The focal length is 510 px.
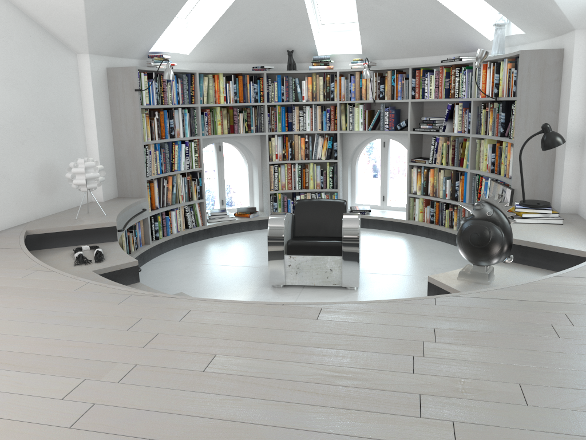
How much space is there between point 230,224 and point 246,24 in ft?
8.07

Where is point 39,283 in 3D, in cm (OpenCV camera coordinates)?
(-143, 44, 285)

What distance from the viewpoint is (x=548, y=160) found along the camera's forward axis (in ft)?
14.7

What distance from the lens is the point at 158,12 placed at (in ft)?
16.5

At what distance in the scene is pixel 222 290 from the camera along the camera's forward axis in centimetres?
460

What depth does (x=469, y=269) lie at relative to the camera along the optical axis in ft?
10.7

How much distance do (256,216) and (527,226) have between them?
3.68 m

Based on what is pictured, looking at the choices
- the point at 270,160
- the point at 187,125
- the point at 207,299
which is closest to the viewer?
the point at 207,299

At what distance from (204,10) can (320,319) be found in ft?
15.1

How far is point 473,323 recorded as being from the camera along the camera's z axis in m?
2.22

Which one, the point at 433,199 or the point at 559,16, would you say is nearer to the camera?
the point at 559,16

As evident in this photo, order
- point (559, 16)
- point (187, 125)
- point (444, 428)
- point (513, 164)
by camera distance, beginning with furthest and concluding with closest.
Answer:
point (187, 125) → point (513, 164) → point (559, 16) → point (444, 428)

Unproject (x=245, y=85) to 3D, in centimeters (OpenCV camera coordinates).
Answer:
(-60, -150, 639)

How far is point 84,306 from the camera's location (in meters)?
2.51

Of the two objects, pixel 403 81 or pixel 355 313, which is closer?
pixel 355 313

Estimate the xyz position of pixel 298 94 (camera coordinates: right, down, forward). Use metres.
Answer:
(0.07, -1.42, 6.57)

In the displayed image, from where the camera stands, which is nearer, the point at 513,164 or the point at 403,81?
the point at 513,164

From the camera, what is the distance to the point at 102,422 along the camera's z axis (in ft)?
5.22

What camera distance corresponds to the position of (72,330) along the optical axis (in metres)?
2.25

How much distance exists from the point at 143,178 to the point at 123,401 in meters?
3.95

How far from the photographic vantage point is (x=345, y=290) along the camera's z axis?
4.55m

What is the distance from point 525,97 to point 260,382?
372cm

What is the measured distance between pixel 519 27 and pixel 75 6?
3937 mm
